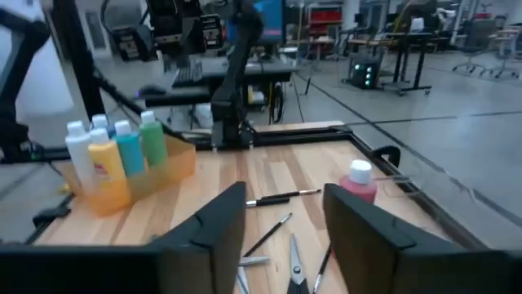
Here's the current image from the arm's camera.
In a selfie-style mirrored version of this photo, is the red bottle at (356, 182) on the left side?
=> yes
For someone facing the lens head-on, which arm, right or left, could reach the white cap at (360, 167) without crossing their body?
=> left
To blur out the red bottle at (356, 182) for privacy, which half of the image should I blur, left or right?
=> right
